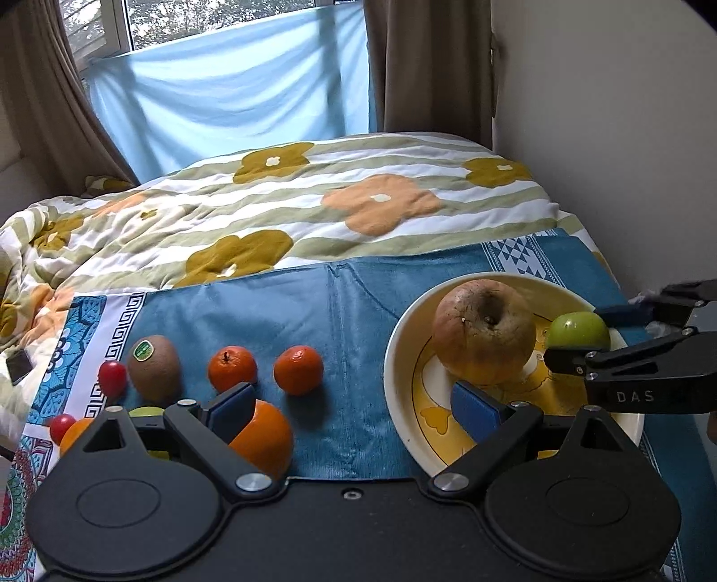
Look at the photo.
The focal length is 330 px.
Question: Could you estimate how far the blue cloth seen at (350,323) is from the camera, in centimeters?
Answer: About 29.2 centimeters.

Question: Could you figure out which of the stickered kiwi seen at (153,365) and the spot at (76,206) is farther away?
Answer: The spot at (76,206).

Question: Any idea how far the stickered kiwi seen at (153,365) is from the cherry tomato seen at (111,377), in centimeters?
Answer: About 6.2 centimeters.

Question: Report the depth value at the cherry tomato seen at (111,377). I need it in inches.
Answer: About 9.5 inches.

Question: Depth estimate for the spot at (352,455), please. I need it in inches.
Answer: About 8.2 inches.

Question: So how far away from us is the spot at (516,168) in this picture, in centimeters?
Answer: About 87.6 centimeters.

